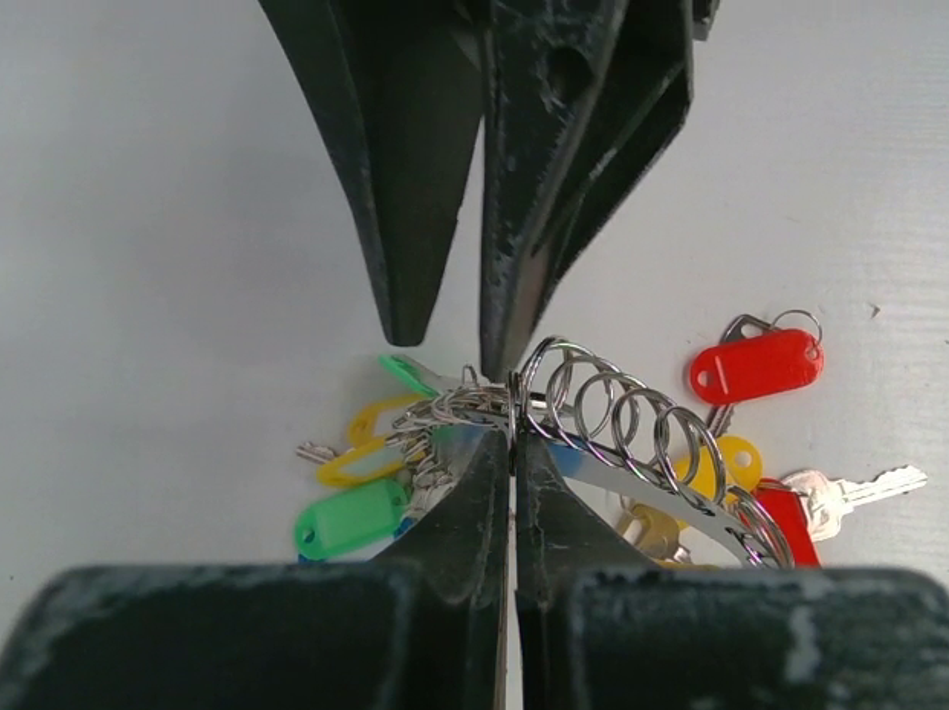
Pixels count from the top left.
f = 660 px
length of the green tag at (349,519)	0.05 m
the green tag at (349,519) to the pinched key at (830,497) dist	0.18 m
the red-tagged key at (744,370) measured length	0.05 m
the green tag at (349,519) camera range	0.26 m
